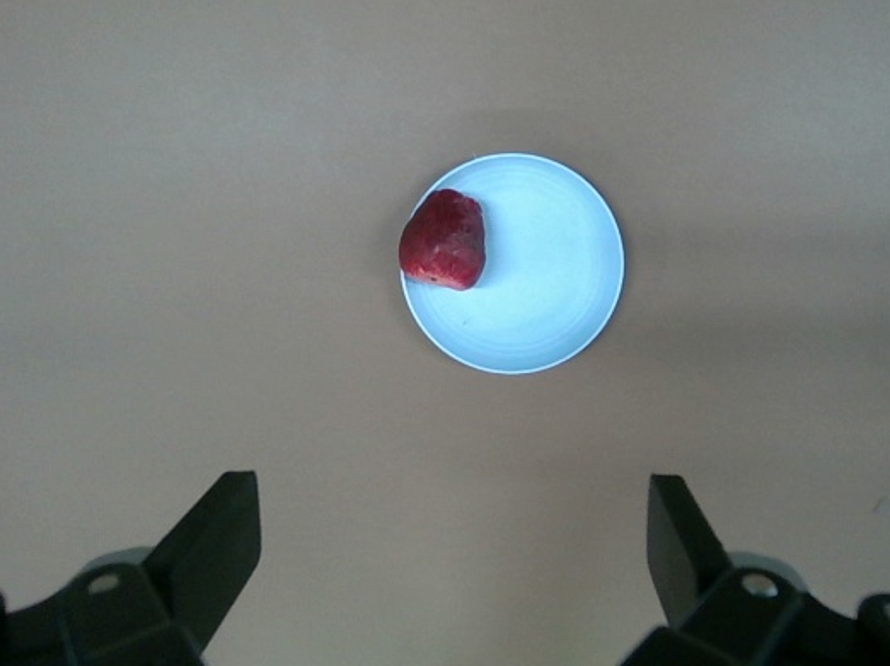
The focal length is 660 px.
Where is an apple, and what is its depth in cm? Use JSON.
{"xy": [444, 241], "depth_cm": 53.8}
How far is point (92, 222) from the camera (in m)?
0.612
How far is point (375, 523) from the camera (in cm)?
64.7
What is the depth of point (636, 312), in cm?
61.8
